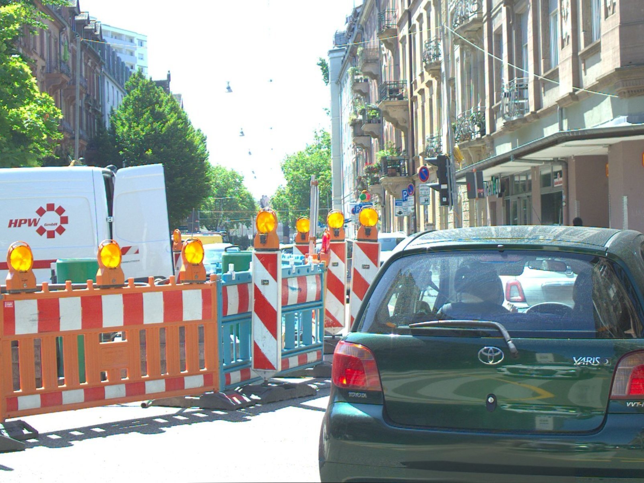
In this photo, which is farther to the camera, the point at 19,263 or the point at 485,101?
the point at 485,101

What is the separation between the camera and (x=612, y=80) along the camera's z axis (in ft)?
86.2

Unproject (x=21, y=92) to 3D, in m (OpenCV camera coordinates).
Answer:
(-6.66, -3.28, 30.42)

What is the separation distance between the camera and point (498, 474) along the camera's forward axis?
18.2 ft

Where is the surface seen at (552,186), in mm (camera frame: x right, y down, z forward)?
(5449, -1295, 32742)

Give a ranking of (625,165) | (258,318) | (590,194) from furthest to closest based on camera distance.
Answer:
1. (590,194)
2. (625,165)
3. (258,318)

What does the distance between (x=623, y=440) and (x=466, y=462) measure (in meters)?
0.63

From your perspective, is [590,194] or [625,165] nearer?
[625,165]

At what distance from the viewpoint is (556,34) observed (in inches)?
1278

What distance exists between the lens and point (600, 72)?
28.0m

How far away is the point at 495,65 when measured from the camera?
42464mm

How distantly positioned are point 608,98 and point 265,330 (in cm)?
1683

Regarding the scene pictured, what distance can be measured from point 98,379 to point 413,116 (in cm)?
5152

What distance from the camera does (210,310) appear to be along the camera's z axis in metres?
11.5

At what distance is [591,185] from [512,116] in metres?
10.5

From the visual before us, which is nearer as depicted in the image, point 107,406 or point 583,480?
point 583,480

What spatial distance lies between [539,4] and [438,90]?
24.0 meters

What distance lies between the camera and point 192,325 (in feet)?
38.3

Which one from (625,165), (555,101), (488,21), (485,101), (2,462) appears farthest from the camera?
(485,101)

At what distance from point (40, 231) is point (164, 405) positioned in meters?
9.80

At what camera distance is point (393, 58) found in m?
79.4

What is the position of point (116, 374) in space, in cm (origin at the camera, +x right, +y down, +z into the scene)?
(-186, 119, 1246)

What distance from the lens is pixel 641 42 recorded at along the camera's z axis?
80.9 ft
